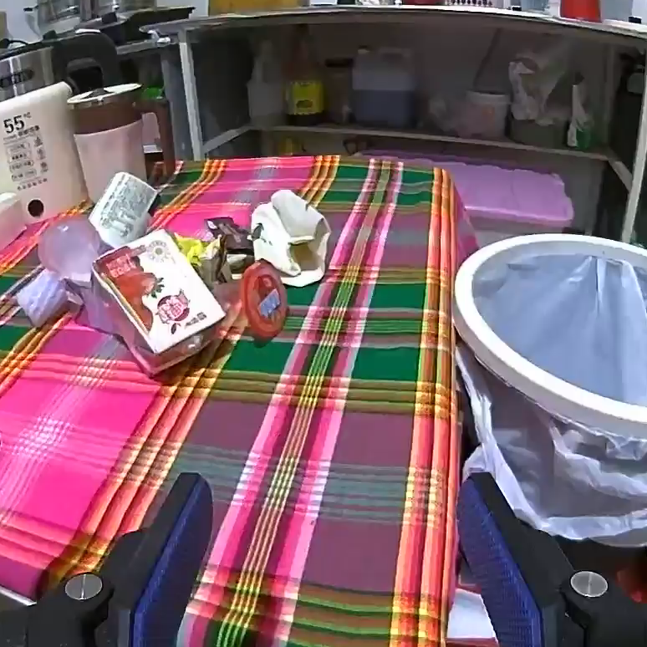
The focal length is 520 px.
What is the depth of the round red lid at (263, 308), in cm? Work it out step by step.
True size ≈ 4.9 cm
Edges: (259, 261), (267, 340)
Size in pixels = √((267 - 259)² + (340 - 261)²) = 79 px
Depth = focal length · true size / size in pixels = 520 · 4.9 / 79 = 32.3 cm
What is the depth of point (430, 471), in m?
0.231
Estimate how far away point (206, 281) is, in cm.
34.4
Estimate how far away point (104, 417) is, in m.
0.268
